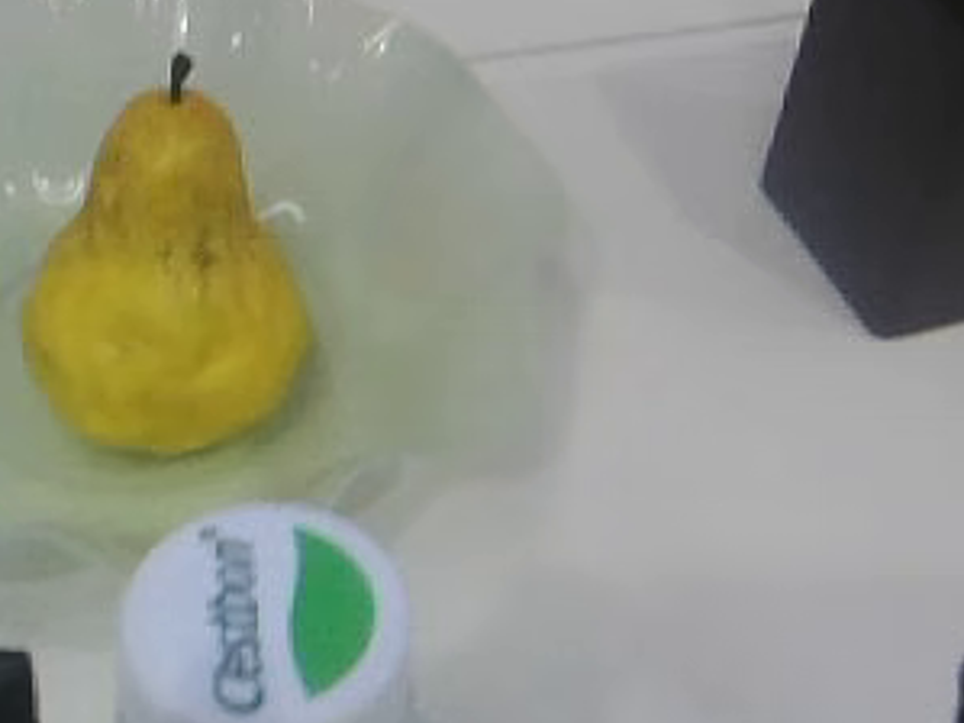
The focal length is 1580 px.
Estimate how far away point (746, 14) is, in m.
0.561
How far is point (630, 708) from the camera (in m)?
0.364
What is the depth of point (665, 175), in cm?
49.5
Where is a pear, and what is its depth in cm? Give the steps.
Position in the image: (162, 311)
Edges: (96, 159), (210, 444)
Span in the image = √((210 - 96)² + (444 - 159)²) = 307 px
Real span ≈ 7.2 cm
Depth = focal length · real span / span in the image = 1580 · 7.2 / 307 = 37.1 cm
